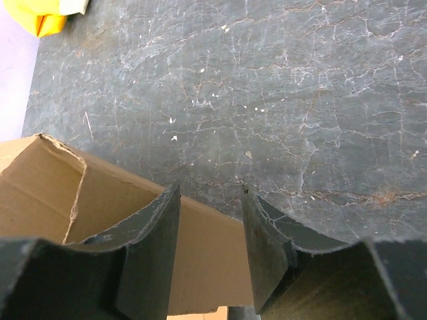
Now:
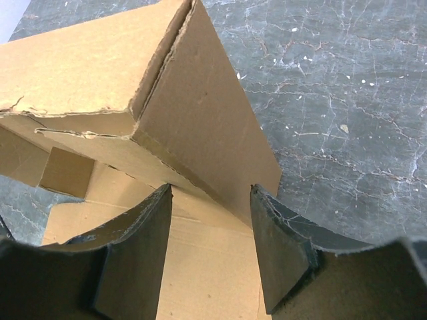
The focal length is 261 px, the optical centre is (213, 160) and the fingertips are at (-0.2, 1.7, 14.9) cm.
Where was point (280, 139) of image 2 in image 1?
[206, 171]
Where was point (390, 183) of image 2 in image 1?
[286, 199]
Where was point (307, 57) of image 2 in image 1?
[214, 94]
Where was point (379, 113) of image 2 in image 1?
[271, 136]
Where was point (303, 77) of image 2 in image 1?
[214, 113]
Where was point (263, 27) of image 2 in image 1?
[181, 72]
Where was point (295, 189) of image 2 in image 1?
[222, 213]
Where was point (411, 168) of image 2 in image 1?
[299, 183]
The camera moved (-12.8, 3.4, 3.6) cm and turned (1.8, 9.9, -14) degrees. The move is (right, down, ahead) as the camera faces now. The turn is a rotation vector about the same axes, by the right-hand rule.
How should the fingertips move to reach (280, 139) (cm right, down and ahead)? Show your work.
Same point in image 1: (206, 171)
Lens distortion: small
With the camera's turn undone = (206, 171) rotated by (-1.8, -9.9, 14) degrees = (157, 172)
Shift in x = 157 − 280 = -123 px
Pixels from centre = 157 − 213 = -56 px
Depth = (focal length × move right − pixels from centre × move ahead) ÷ shift = (261 × (-12.8) − (-56) × 3.6) ÷ (-123) = (-3340.8 − (-201.6)) ÷ (-123) = -3139.2 ÷ (-123) = 25.5 cm
Right of the camera = (x − centre x) × depth ÷ focal length = (280 − 213) × 25.5 ÷ 261 = 6.5 cm
Down from the camera = (y − centre y) × depth ÷ focal length = (139 − 160) × 25.5 ÷ 261 = -2.1 cm
Offset = (right, down, depth) − fingertips = (6.5, -2.1, 25.5) − (-0.2, 1.7, 14.9) = (6.7, -3.8, 10.6) cm
If I closed now, would that point be between the fingertips? no
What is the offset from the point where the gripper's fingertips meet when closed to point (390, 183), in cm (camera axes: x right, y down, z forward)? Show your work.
Same point in image 1: (286, 199)
Lens distortion: small
With the camera's turn undone = (286, 199) rotated by (-1.8, -9.9, 14) degrees = (228, 217)
Shift in x = 228 − 390 = -162 px
Pixels from centre = 228 − 213 = 15 px
Depth = (focal length × move right − pixels from centre × move ahead) ÷ shift = (261 × (-12.8) − 15 × 3.6) ÷ (-162) = (-3340.8 − 54) ÷ (-162) = -3394.8 ÷ (-162) = 21.0 cm
Right of the camera ≈ 14.5 cm
Down from the camera ≈ 1.9 cm
Offset = (right, down, depth) − fingertips = (14.5, 1.9, 21.0) − (-0.2, 1.7, 14.9) = (14.7, 0.2, 6.1) cm
If I closed now, would that point be between the fingertips? no
